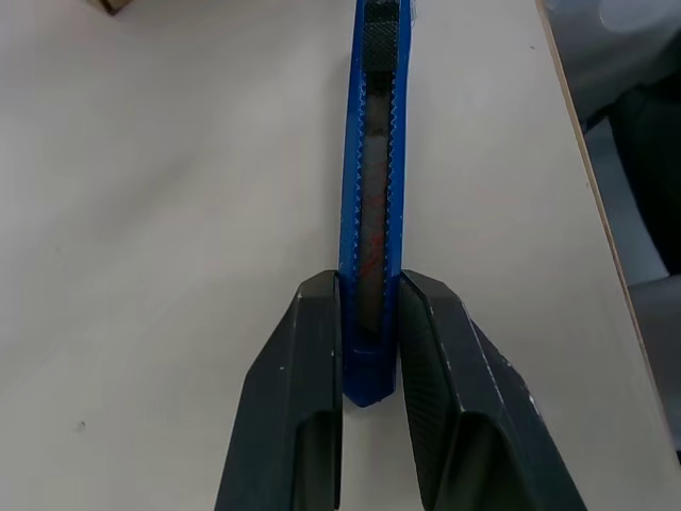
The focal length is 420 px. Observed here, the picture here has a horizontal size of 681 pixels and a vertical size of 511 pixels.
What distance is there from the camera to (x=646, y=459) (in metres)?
0.089

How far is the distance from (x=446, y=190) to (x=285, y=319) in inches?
2.42

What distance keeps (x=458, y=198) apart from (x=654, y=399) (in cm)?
6.5

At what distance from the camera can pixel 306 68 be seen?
0.127 meters

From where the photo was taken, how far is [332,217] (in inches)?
4.23

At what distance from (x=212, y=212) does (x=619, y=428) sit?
113 mm

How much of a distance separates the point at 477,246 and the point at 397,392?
0.042 metres

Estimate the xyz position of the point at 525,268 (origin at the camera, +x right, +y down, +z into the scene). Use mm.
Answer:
(46, 3, 104)

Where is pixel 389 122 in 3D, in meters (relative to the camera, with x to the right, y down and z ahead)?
(0.012, -0.032, 0.100)

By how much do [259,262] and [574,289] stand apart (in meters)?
0.079

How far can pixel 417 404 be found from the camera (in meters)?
0.074

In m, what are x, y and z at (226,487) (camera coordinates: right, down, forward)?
(-0.015, 0.029, 0.053)

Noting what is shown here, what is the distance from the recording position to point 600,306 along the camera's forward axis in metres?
0.101

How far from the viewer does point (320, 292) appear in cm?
7.8

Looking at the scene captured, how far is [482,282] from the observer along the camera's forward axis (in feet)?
0.341

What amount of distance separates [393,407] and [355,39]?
89mm

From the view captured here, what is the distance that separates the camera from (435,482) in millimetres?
67

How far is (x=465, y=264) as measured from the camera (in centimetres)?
10.6
